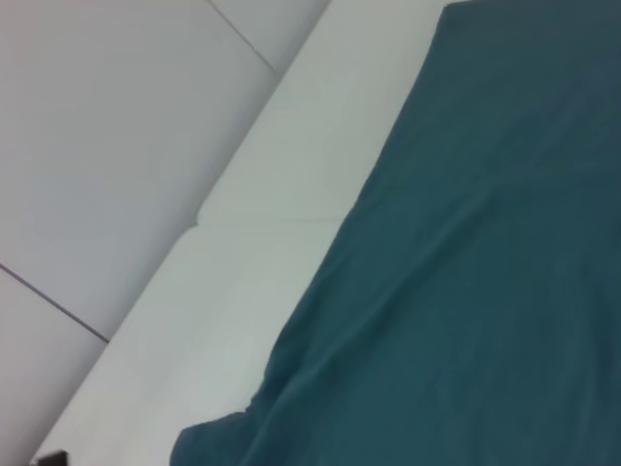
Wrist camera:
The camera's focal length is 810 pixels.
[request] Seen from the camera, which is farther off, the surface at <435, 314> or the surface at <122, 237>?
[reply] surface at <122, 237>
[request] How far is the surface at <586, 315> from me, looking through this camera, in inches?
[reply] 17.5
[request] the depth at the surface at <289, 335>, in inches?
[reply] 23.9
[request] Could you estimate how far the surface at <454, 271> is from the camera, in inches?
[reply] 21.2
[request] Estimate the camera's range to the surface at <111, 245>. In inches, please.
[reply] 34.4
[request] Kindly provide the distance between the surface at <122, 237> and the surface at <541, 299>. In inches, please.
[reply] 20.9
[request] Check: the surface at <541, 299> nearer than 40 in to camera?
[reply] Yes
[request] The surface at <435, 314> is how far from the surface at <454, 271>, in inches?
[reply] 1.3
